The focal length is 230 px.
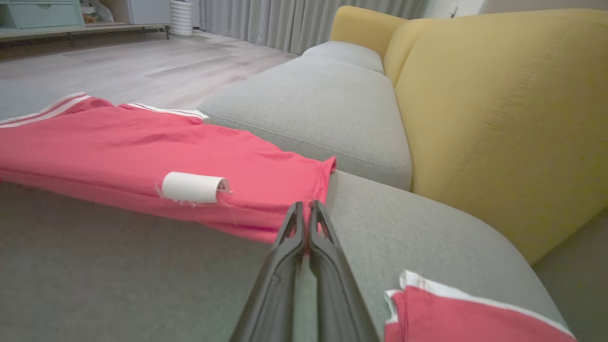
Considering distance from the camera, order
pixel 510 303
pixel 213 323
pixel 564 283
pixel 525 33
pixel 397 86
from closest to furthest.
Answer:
pixel 213 323 → pixel 510 303 → pixel 525 33 → pixel 564 283 → pixel 397 86

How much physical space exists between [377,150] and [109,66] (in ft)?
6.502

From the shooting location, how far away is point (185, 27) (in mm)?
2714

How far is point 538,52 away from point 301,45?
3380 mm

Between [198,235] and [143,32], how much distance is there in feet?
11.258

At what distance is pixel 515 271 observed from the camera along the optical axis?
28.5 centimetres

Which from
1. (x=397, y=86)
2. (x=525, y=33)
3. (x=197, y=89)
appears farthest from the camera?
(x=197, y=89)

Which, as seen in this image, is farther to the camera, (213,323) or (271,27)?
(271,27)

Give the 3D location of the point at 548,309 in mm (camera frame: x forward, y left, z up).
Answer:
(253, -282, -139)

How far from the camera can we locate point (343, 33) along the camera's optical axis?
7.519 feet

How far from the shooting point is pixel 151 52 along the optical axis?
2.009 meters

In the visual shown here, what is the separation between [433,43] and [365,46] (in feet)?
5.524

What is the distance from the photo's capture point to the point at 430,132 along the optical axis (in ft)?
1.821

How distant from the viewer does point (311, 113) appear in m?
0.570

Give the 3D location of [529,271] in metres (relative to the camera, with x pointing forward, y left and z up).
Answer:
(0.300, -0.302, -0.110)

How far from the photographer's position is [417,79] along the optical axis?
0.848m

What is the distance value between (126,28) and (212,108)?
2409 mm

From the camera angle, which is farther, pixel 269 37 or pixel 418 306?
pixel 269 37

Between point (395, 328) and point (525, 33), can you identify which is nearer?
point (395, 328)

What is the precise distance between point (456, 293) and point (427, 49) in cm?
98.7

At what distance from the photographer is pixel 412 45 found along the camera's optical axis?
1268 mm

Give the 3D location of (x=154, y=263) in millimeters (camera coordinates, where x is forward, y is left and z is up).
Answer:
(182, 119, -59)

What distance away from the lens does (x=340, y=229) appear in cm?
25.7
